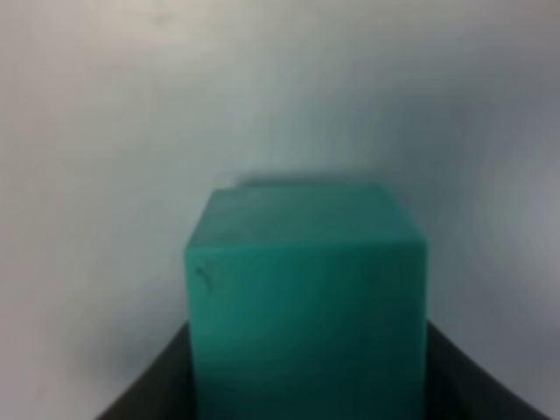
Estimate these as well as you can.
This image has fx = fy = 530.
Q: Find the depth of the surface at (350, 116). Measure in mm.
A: Around 139 mm.
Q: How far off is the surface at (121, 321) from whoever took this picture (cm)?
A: Around 15.7 cm.
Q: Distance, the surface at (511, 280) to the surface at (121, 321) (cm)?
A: Around 11.8 cm.
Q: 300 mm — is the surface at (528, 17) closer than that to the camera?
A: Yes.
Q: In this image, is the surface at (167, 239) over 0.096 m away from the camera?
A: Yes.
